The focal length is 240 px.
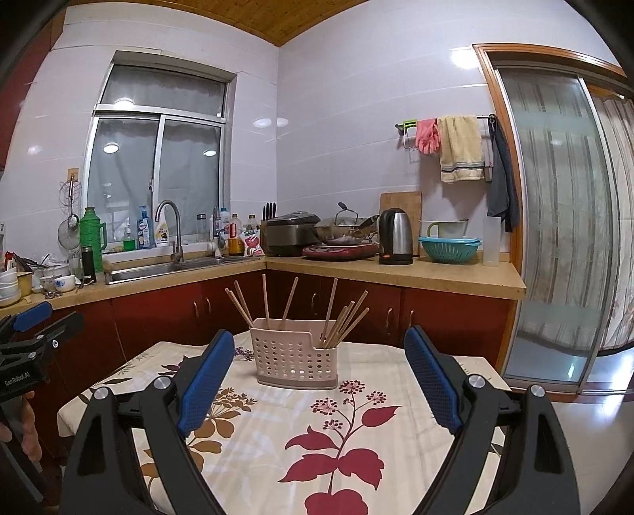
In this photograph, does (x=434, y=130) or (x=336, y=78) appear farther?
(x=336, y=78)

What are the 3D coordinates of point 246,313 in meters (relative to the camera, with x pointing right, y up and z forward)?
(-0.151, -0.097, 0.492)

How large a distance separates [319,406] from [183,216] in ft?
5.301

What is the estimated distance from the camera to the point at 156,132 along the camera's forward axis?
1266 millimetres

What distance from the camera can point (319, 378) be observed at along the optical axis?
48.5 cm

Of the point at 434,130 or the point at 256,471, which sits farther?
the point at 434,130

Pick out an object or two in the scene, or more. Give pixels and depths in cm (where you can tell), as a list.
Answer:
- sliding glass door [554,238]
- table [396,455]: 28.8 cm

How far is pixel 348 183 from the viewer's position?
151.4 centimetres

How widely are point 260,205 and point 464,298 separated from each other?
1.623 metres

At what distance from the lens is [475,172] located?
92.9 cm

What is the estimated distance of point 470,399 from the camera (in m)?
0.066

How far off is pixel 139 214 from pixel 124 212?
199mm

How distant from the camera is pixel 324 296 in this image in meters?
1.014

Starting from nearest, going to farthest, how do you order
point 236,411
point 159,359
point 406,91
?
point 236,411 < point 159,359 < point 406,91

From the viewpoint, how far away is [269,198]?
1921 millimetres

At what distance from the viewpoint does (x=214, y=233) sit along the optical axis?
4.931 ft

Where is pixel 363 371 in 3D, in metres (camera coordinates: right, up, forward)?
(0.112, -0.258, 0.558)

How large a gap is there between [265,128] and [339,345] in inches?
73.40
